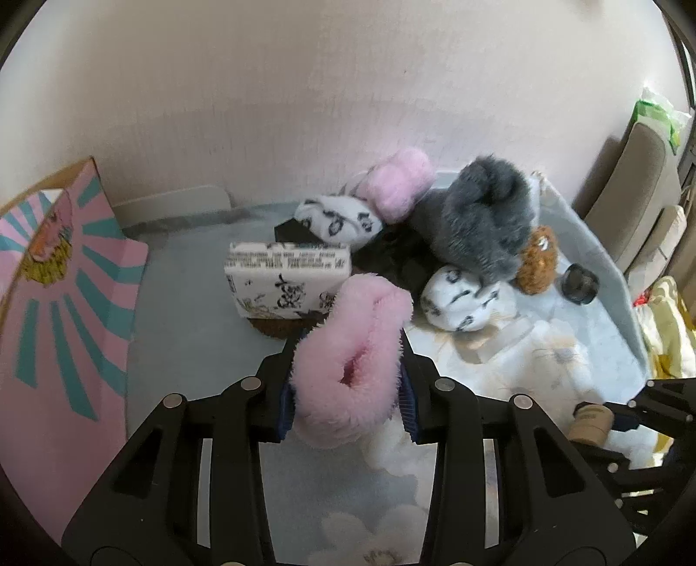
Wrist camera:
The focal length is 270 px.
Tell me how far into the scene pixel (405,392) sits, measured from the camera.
Around 0.083m
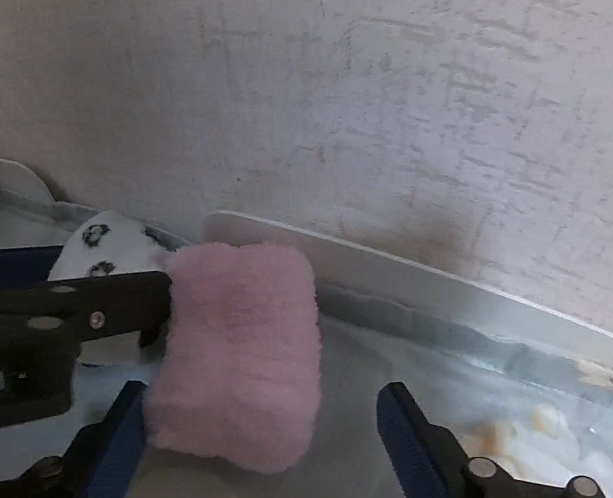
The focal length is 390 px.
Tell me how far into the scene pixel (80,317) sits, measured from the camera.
Around 0.084m
